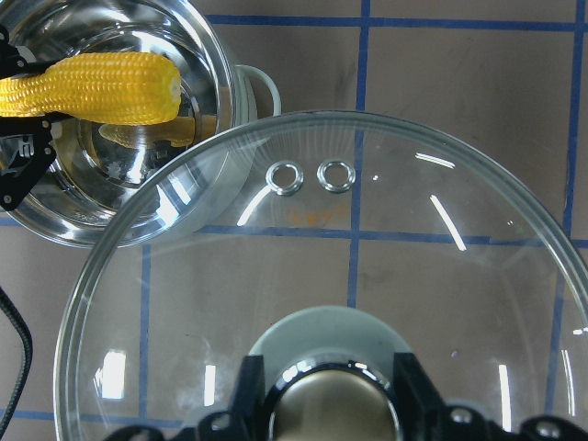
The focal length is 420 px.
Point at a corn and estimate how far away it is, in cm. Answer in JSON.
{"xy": [121, 87], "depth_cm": 31.6}
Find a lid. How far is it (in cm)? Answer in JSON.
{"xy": [470, 311], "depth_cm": 44.0}
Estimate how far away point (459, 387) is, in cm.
45.1
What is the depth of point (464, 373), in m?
0.47
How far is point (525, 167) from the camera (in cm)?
47.2
